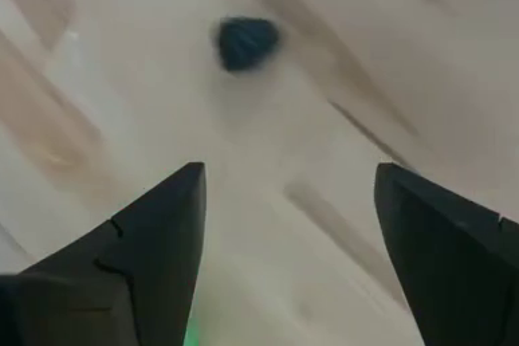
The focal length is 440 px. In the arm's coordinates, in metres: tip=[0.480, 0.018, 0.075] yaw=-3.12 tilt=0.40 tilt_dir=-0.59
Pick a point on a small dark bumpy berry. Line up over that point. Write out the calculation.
Small dark bumpy berry: at (250, 36)
Where the gripper would land: (346, 130)
Gap right in the picture ≈ -0.036 m
Gap up in the picture ≈ 0.039 m
Picture right, in the arm's axes = (cos(yaw), sin(yaw)) = (cos(-3.12), sin(-3.12)) = (-1.000, -0.022)
Picture up, in the arm's axes = (-sin(yaw), cos(yaw)) = (0.022, -1.000)
Move = gap right × picture right + gap up × picture up = -0.036 × (-1.000, -0.022) + 0.039 × (0.022, -1.000) = (0.037, -0.038) m
Goal = tip + move = (0.480, 0.018) + (0.037, -0.038) = (0.517, -0.020) m
Distance to move = √(0.037² + (-0.038)²) = 0.053 m
Lined up to begin with (within 0.02 m)? 0.053 ≥ 0.02, so no
